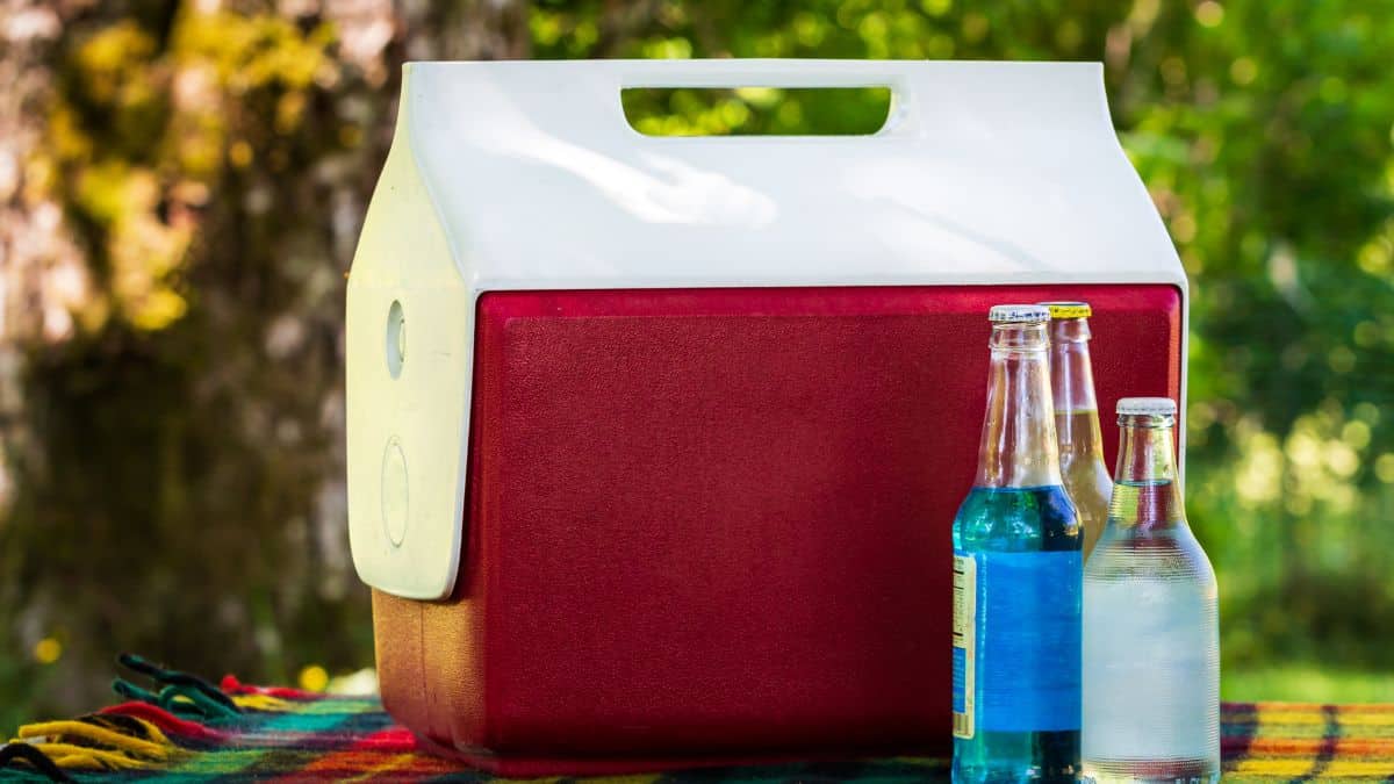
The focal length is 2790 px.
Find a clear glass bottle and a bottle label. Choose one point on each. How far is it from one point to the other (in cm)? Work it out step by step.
Clear glass bottle: pixel (1150, 621), depth ≈ 130.2 cm
Bottle label: pixel (963, 642), depth ≈ 131.8 cm
Difference in the image plane ≈ 8.6 cm
Depth difference = 131.8 − 130.2 = 1.6 cm
Straight-line distance = √(difference in the image plane² + depth difference²) = √(8.6² + 1.6²) = 8.7 cm
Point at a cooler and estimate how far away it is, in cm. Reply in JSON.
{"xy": [710, 395], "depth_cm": 138.8}
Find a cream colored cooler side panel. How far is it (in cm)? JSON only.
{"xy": [404, 386], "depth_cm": 144.3}
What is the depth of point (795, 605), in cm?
140.7
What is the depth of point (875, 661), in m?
1.420
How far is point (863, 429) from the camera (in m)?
1.406
